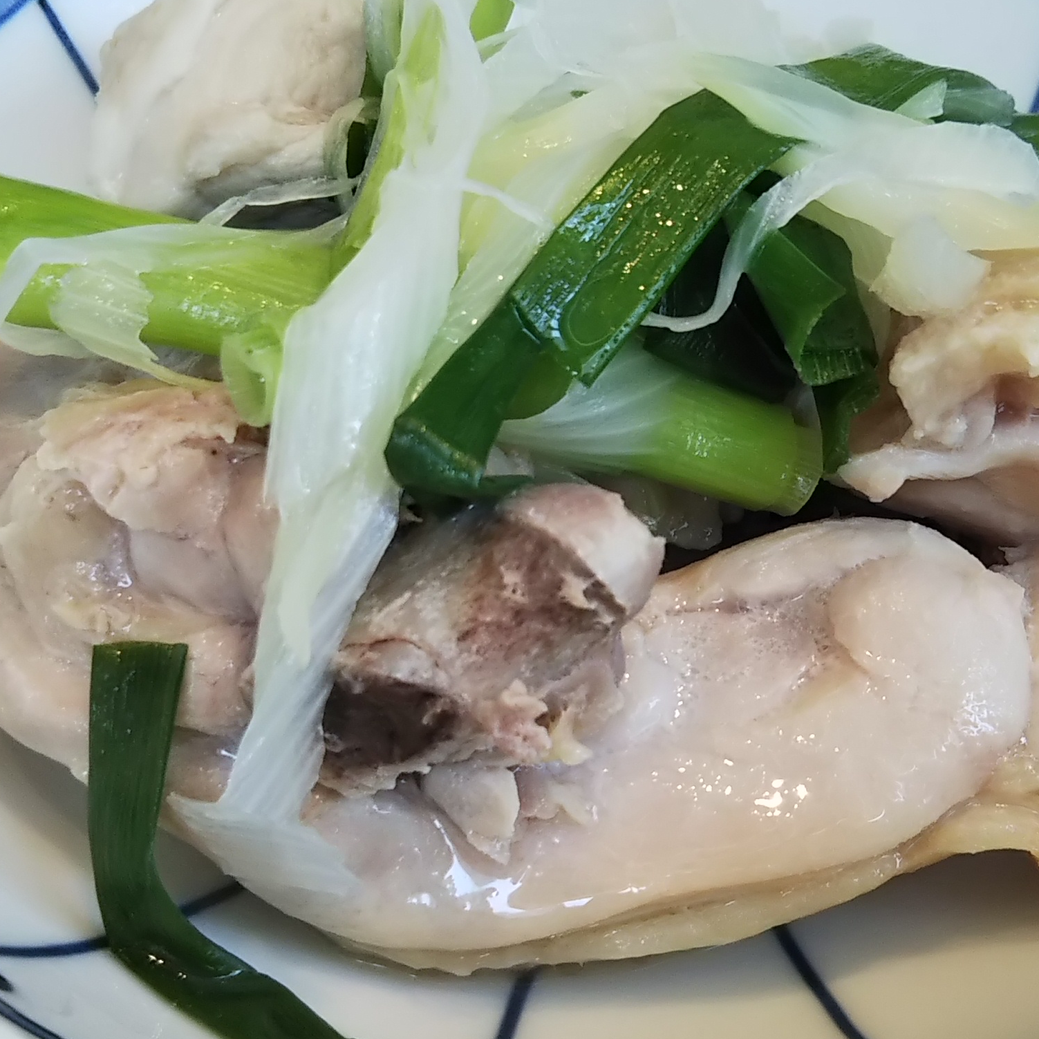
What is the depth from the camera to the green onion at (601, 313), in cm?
18.8
